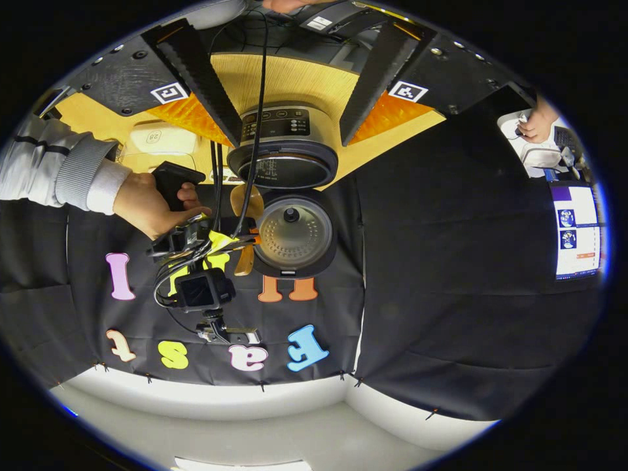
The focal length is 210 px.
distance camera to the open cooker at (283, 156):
32.6cm
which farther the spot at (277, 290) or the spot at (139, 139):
The spot at (277, 290)
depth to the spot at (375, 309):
105.5cm
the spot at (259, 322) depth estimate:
98.1cm
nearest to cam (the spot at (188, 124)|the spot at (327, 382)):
The spot at (188, 124)
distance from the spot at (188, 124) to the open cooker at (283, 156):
24.9cm
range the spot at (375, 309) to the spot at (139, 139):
126.3cm
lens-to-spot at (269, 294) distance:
99.9cm
